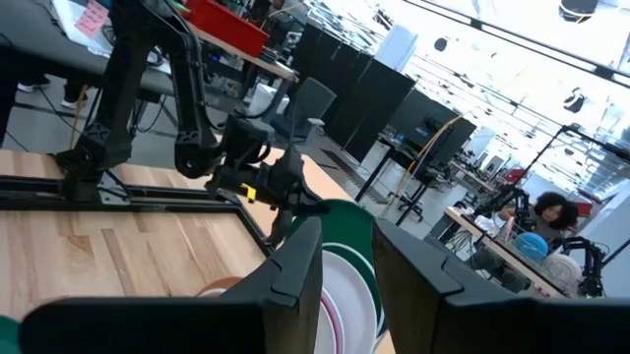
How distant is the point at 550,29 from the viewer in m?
3.32

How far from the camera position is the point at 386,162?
3221 millimetres

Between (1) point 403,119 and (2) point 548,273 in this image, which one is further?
(1) point 403,119

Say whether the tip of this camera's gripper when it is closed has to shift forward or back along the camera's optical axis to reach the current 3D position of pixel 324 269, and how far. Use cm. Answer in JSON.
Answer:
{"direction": "forward", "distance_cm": 44.2}

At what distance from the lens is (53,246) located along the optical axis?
51.5cm

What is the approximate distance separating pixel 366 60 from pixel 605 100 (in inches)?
133.39

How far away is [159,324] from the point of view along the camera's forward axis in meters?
0.04

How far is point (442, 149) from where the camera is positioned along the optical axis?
8.893 ft

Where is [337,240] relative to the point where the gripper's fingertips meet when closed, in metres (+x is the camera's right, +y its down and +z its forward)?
(0.022, 0.094, 0.475)

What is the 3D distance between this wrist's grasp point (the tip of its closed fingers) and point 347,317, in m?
0.47

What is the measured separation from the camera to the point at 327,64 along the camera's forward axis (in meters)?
5.52

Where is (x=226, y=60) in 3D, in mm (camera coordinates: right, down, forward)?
(-932, -1197, 3193)

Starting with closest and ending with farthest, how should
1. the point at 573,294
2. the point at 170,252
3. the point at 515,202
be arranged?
1. the point at 170,252
2. the point at 573,294
3. the point at 515,202

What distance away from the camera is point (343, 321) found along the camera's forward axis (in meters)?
0.52

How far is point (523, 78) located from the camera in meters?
4.61

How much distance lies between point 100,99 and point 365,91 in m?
5.12

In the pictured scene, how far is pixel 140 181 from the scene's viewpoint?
0.77 metres

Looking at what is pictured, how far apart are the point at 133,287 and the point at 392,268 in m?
0.58

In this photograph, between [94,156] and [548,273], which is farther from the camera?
[548,273]

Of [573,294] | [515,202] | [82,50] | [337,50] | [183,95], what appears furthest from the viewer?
[337,50]

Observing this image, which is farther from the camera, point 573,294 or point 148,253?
point 573,294

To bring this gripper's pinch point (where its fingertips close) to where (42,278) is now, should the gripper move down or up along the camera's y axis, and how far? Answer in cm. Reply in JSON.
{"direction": "down", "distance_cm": 12.9}

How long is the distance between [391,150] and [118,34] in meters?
2.78

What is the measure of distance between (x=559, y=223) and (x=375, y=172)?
5.977 ft

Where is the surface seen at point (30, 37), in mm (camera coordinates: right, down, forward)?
(-685, -334, 745)

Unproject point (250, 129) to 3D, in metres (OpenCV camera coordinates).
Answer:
(-0.110, -0.080, 0.508)

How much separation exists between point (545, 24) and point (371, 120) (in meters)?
2.60
